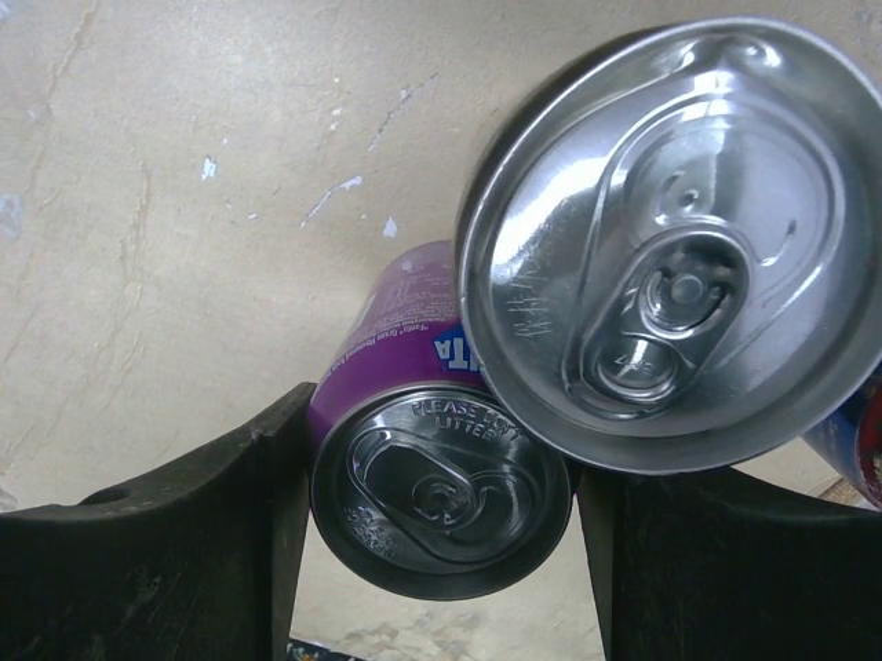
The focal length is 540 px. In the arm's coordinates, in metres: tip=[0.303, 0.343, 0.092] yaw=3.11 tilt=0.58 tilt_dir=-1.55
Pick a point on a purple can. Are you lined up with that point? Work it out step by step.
Purple can: pixel (443, 503)
Spot straight below the gripper: (445, 395)
Gap right in the image: about 0.001 m
Gap up in the image: about -0.006 m
Image right, in the arm's axes = (cos(yaw), sin(yaw)) = (cos(3.11), sin(3.11)) = (-1.000, 0.032)
Image up, in the arm's axes = (-sin(yaw), cos(yaw)) = (-0.032, -1.000)
Move = gap right * image right + gap up * image up = 0.001 * (-1.000, 0.032) + (-0.006) * (-0.032, -1.000) = (-0.001, 0.006) m
Goal = tip + move = (0.303, 0.343) + (-0.001, 0.006) = (0.302, 0.349) m
Length of the move = sqrt((-0.001)^2 + 0.006^2) = 0.006 m
Lined up (within 0.02 m)? 0.006 < 0.02, so yes
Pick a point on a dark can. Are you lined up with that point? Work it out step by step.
Dark can: pixel (846, 437)
Spot straight below the gripper: (445, 395)
Gap right in the image: about 0.076 m
Gap up in the image: about 0.014 m (measured in the arm's xy plane; from this camera angle, the point appears below the landing spot)
Image right, in the arm's axes = (cos(yaw), sin(yaw)) = (cos(3.11), sin(3.11)) = (-1.000, 0.032)
Image up, in the arm's axes = (-sin(yaw), cos(yaw)) = (-0.032, -1.000)
Move = gap right * image right + gap up * image up = 0.076 * (-1.000, 0.032) + 0.014 * (-0.032, -1.000) = (-0.076, -0.012) m
Goal = tip + move = (0.303, 0.343) + (-0.076, -0.012) = (0.227, 0.331) m
Length of the move = sqrt((-0.076)^2 + (-0.012)^2) = 0.077 m
Lined up (within 0.02 m)? 0.077 >= 0.02, so no
